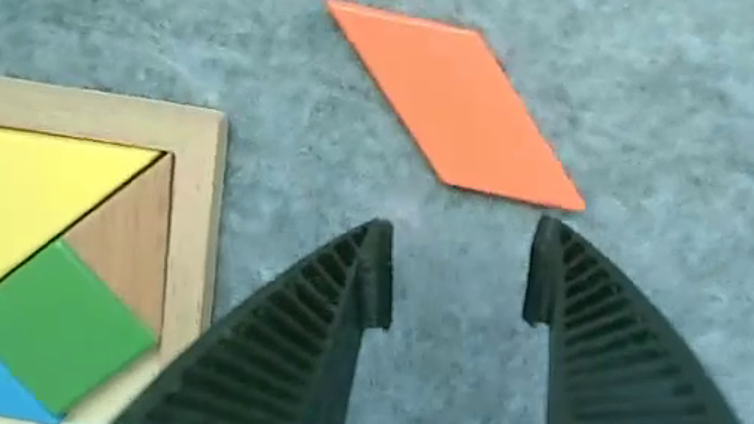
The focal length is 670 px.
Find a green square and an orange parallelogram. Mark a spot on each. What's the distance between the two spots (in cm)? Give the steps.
Green square: pixel (51, 321), depth ≈ 16.6 cm
Orange parallelogram: pixel (436, 69), depth ≈ 15.3 cm
Difference in the image plane ≈ 11.2 cm
Depth difference = 16.6 - 15.3 = 1.3 cm
Straight-line distance = √(difference in the image plane² + depth difference²) = √(11.2² + 1.3²) = 11.3 cm
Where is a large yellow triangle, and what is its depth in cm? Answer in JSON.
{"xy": [15, 187], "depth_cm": 15.9}
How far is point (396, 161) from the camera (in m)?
0.166
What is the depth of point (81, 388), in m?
0.170
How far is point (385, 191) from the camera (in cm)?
16.8
